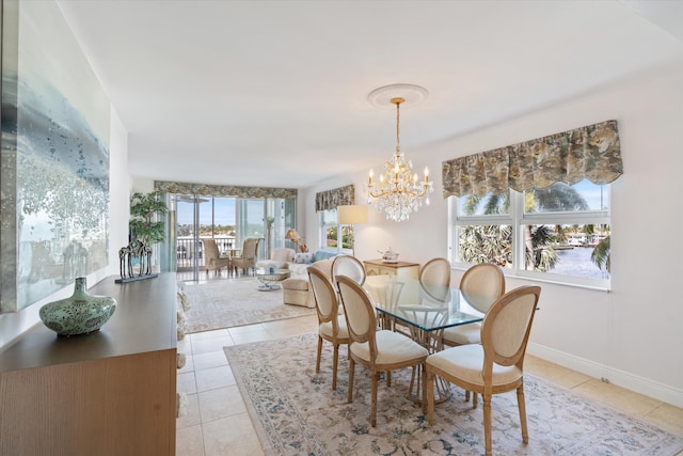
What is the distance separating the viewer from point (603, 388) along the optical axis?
2.62m

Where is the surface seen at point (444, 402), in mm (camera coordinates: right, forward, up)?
(763, 2379, -1289)

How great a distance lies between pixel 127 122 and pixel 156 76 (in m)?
1.33

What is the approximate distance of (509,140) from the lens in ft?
11.4

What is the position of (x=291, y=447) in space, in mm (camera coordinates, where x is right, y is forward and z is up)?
(-294, 1899, -1300)

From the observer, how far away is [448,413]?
223 centimetres

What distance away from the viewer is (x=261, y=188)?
8.67 metres

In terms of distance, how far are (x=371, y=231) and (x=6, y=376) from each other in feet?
16.9

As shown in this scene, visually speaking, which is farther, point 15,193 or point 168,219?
point 168,219

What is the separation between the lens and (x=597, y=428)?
2078mm

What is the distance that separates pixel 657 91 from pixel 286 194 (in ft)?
24.8

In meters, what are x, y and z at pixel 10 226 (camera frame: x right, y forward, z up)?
(-1.12, 1.08, 0.00)

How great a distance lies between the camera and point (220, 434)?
80.5 inches

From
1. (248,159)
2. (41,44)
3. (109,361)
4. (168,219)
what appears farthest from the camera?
(168,219)

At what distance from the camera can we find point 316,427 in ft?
6.84

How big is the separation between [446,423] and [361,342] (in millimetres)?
754

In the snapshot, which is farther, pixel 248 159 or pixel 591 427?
pixel 248 159

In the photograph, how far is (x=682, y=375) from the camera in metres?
2.33

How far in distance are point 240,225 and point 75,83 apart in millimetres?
7365

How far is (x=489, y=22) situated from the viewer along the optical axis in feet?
5.79

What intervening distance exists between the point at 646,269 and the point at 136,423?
3.43 meters

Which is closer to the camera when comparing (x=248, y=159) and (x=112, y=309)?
(x=112, y=309)

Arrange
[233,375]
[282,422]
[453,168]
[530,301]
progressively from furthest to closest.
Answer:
[453,168]
[233,375]
[282,422]
[530,301]
